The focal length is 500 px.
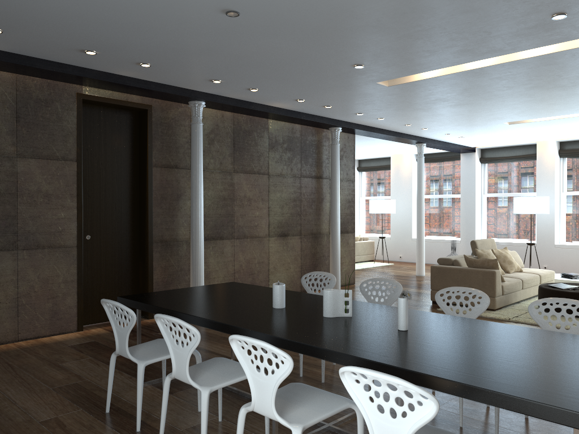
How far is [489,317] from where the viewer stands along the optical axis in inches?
261

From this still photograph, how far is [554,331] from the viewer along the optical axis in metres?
2.85

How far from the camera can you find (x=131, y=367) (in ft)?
14.9

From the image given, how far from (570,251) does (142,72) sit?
9800 mm

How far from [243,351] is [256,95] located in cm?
492

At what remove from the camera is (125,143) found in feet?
21.5

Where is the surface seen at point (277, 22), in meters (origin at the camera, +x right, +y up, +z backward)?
(-0.10, 1.63, -4.20)

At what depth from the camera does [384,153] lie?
13.7 m

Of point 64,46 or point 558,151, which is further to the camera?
point 558,151

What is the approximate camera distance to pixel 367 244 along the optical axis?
45.5 feet

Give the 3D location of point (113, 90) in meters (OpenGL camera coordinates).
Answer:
(-2.14, 1.54, -6.13)

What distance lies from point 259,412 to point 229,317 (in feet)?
2.89

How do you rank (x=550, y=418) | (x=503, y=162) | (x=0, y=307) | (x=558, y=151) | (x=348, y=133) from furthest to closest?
1. (x=503, y=162)
2. (x=558, y=151)
3. (x=348, y=133)
4. (x=0, y=307)
5. (x=550, y=418)

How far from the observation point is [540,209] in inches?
410

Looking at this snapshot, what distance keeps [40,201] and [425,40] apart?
173 inches

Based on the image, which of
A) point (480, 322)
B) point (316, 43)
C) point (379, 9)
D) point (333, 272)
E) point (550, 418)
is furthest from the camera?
point (333, 272)

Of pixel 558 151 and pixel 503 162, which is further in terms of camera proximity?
pixel 503 162

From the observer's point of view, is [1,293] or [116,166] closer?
[1,293]

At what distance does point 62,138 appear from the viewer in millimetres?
5757

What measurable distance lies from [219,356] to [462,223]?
31.0ft

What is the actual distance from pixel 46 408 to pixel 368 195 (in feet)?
41.1

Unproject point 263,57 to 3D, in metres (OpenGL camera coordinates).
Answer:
(-0.27, 1.64, -5.14)

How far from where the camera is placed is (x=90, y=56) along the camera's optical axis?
5.12 m
